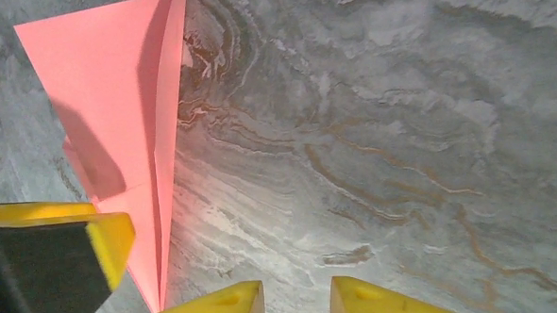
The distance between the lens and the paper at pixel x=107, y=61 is 0.254 m.
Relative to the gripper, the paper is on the left.
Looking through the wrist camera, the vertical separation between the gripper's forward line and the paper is 0.023 m up.
